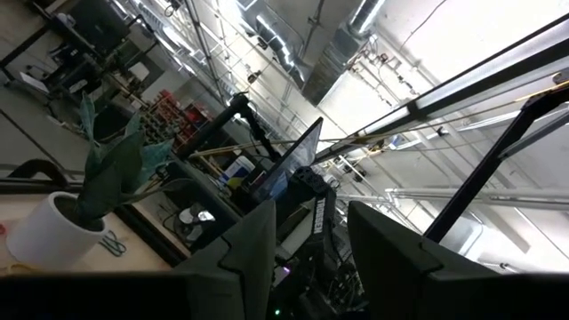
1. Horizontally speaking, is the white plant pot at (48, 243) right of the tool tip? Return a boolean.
False
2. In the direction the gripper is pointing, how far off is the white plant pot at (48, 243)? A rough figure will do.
22 cm.
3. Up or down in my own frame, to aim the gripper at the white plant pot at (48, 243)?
Down.
